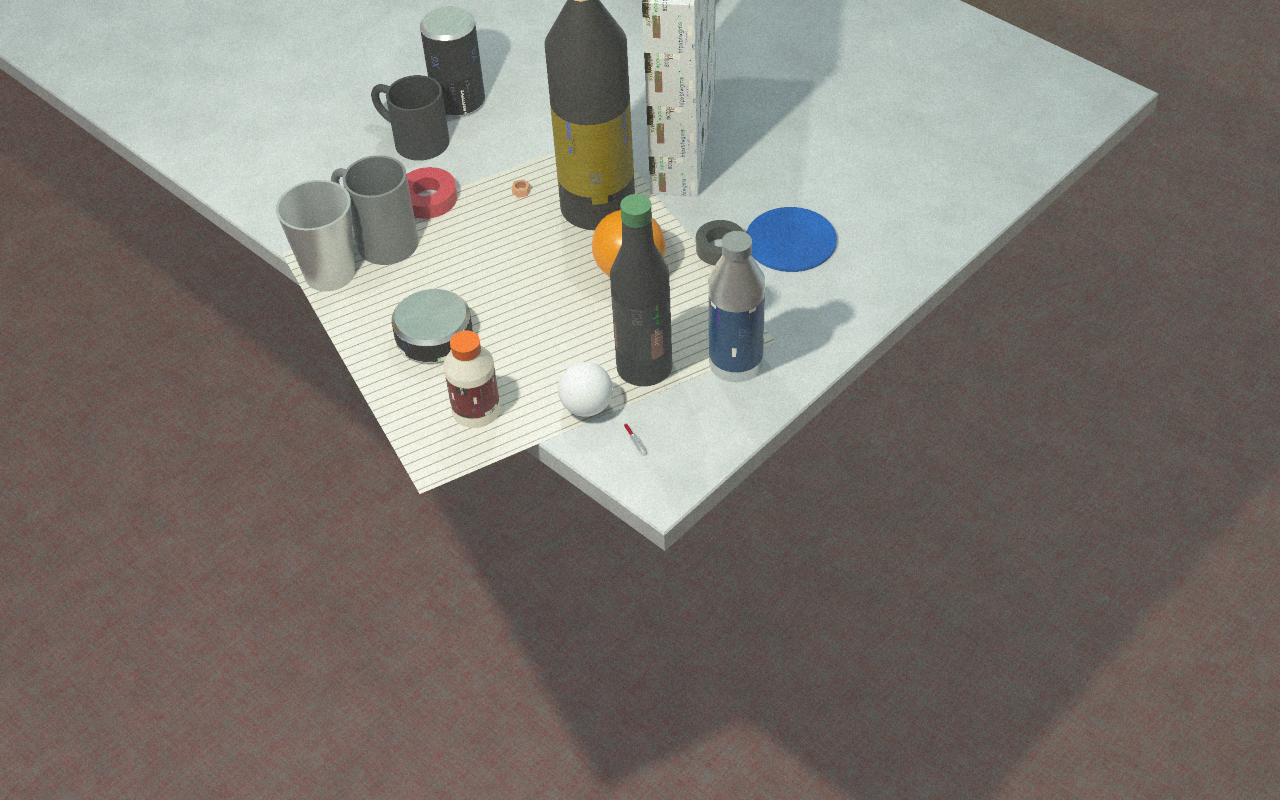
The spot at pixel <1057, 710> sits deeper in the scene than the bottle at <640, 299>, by 76 centimetres.
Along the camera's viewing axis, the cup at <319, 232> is 184 centimetres out.
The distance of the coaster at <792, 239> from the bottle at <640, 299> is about 30 centimetres.
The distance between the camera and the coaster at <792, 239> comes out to 195 centimetres.
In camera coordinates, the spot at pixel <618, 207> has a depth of 196 centimetres.
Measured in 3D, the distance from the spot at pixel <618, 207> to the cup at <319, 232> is 34 centimetres.
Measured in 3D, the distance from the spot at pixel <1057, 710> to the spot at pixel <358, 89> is 131 centimetres.
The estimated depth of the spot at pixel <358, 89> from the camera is 216 centimetres.
